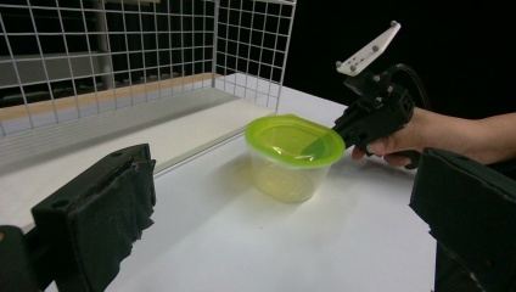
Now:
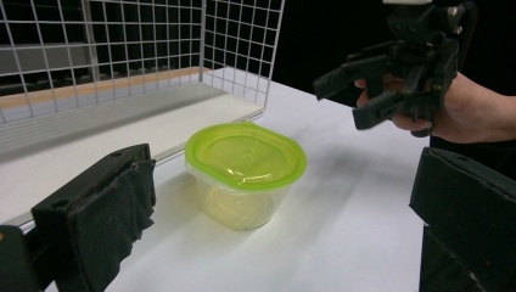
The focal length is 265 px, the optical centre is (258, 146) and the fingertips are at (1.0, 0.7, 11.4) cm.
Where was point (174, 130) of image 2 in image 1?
[189, 134]
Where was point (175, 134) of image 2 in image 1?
[191, 138]
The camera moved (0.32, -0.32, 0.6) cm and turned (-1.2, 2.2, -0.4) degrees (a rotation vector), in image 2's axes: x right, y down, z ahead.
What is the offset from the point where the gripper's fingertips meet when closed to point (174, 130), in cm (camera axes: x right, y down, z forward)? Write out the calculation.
Match in image 1: (189, 134)
Lens distortion: small
With the camera's turn undone = (189, 134) rotated by (1.2, -2.2, 0.4) degrees = (178, 128)
Disparity in x = 178 - 174 = 4 px, too small to triangulate
Depth by eye ≈ 34.2 cm
Right of the camera = (x - centre x) × depth / focal length = (174 - 258) × 34.2 / 265 = -10.8 cm
Down from the camera = (y - centre y) × depth / focal length = (130 - 146) × 34.2 / 265 = -2.1 cm
Offset = (right, down, depth) - fingertips = (-10.8, -2.1, 34.2) - (1.0, 0.7, 11.4) = (-11.8, -2.8, 22.8) cm
Between the fingers? no
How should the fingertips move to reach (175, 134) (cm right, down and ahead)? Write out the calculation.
Match in image 1: (191, 138)
Lens distortion: small
With the camera's turn undone = (191, 138) rotated by (1.2, -2.2, 0.4) degrees = (180, 132)
Disparity in x = 180 - 175 = 5 px, too small to triangulate
Depth by eye ≈ 33.5 cm
Right of the camera = (x - centre x) × depth / focal length = (175 - 258) × 33.5 / 265 = -10.5 cm
Down from the camera = (y - centre y) × depth / focal length = (134 - 146) × 33.5 / 265 = -1.5 cm
Offset = (right, down, depth) - fingertips = (-10.5, -1.5, 33.5) - (1.0, 0.7, 11.4) = (-11.5, -2.2, 22.1) cm
Between the fingers? no
